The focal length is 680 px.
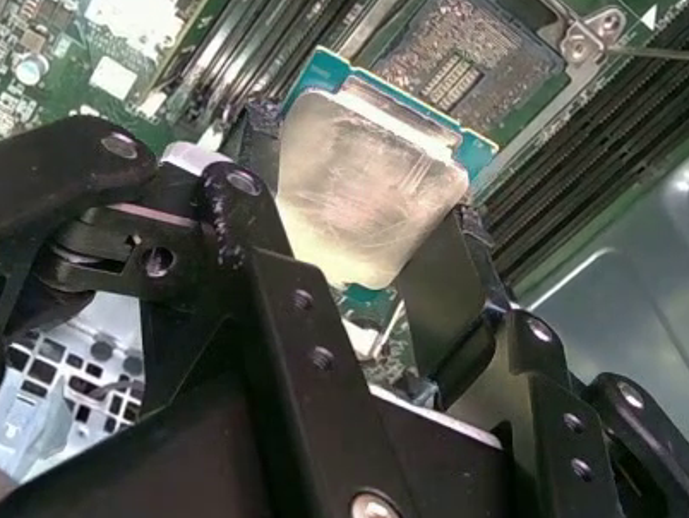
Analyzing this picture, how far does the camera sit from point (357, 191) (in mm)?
146

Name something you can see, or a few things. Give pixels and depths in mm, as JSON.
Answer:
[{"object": "cpu", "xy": [369, 175], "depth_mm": 144}]

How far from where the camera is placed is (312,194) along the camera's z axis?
0.147 m

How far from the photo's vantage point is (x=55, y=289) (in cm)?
9.6

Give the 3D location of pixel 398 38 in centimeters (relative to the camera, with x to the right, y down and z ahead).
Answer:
(1.8, -7.2, 22.2)

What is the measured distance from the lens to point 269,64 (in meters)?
0.227

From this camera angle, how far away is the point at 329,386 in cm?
7.6

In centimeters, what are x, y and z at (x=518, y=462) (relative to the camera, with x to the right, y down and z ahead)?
(2.2, 2.6, 9.0)

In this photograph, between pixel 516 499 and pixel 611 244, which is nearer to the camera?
pixel 516 499

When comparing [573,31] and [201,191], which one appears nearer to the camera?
[201,191]

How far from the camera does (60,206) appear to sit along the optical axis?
86 millimetres

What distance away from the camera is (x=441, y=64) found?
8.94 inches

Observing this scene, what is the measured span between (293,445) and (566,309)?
0.226 meters

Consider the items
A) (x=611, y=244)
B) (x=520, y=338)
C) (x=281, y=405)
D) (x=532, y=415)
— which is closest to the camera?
(x=281, y=405)

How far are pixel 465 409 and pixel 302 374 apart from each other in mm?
49

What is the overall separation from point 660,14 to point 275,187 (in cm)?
16.6

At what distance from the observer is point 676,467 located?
4.01 inches

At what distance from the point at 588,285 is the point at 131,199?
0.210 m
